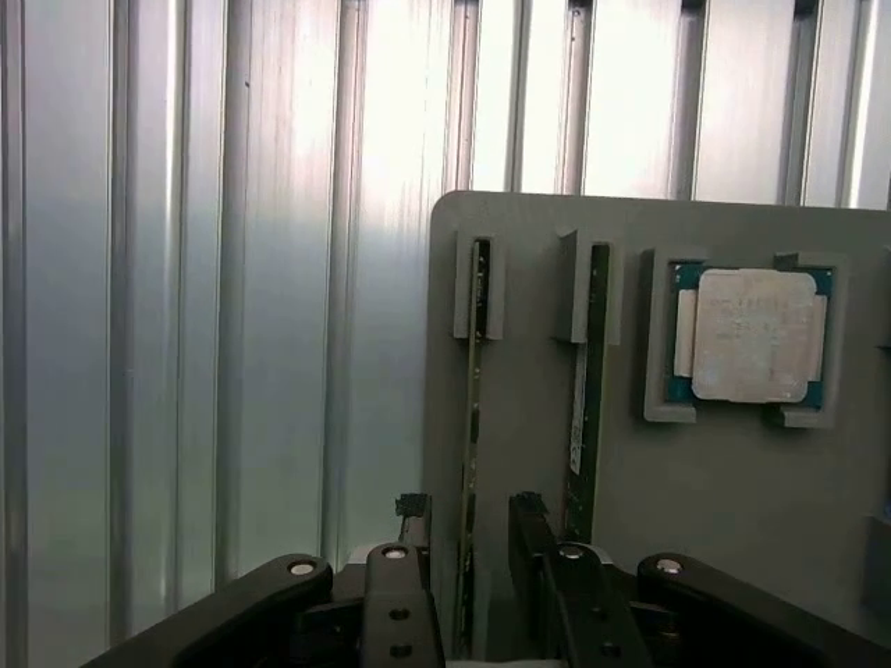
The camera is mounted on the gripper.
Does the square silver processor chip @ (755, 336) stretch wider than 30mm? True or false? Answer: True.
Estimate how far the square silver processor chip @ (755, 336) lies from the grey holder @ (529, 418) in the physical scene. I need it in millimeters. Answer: About 78mm.
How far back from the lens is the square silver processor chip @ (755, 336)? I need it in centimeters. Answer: About 17.7cm.
